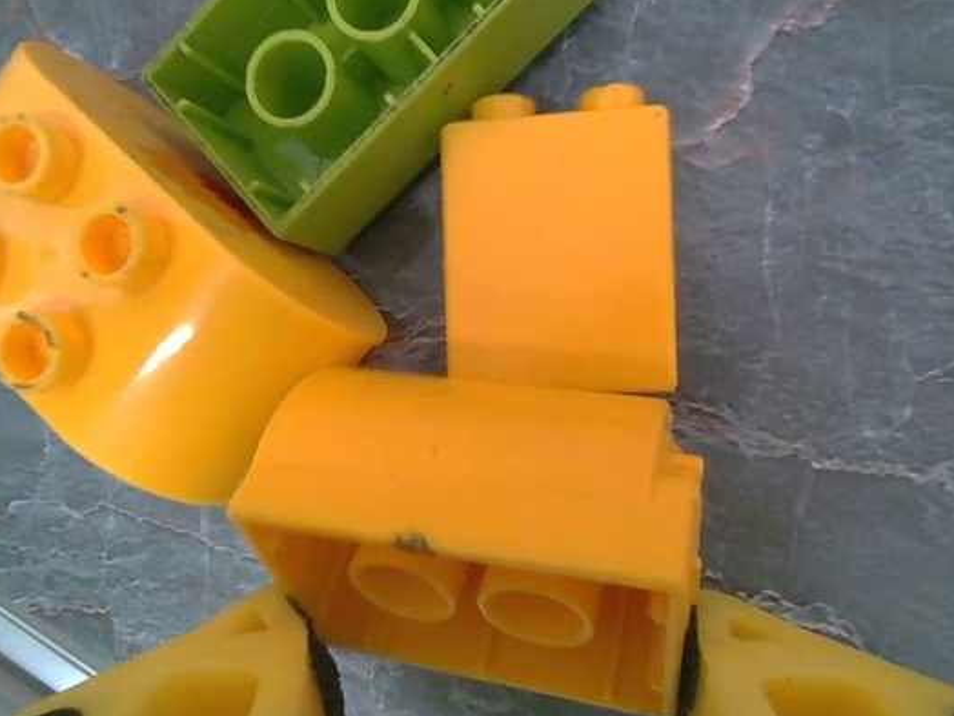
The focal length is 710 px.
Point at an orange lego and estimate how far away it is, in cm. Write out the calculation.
Location: (561, 281)
Edges: (444, 244), (671, 237)
Apparent span = sqrt((671 - 444)**2 + (244 - 237)**2) = 227 px
Physical span ~ 3.1 cm
Distance = focal length * physical span / apparent span = 710 * 3.1 / 227 = 9.7 cm
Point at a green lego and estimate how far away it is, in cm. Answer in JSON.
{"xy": [317, 79], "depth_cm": 10.2}
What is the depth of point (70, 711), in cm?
6.3
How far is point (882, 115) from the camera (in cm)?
10.4
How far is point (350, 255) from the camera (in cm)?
11.8
